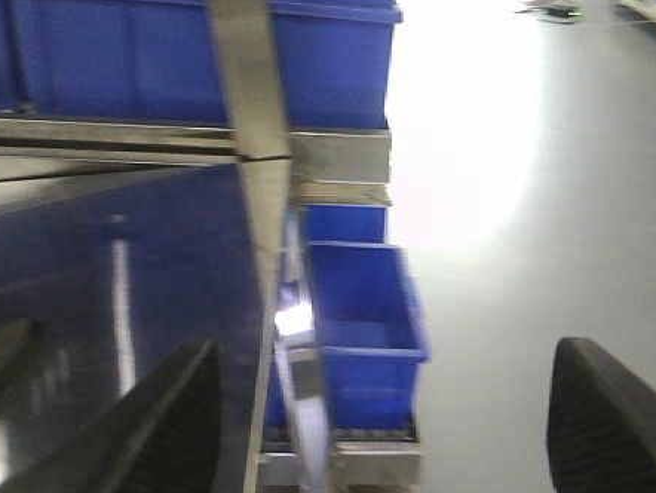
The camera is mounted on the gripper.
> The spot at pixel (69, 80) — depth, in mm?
918
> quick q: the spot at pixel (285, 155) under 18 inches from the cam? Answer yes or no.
No
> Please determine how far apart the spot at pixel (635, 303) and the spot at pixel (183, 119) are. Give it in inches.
47.5
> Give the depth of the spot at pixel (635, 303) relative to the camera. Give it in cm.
168.6
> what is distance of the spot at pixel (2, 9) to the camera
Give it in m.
0.900
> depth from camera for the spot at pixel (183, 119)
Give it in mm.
939
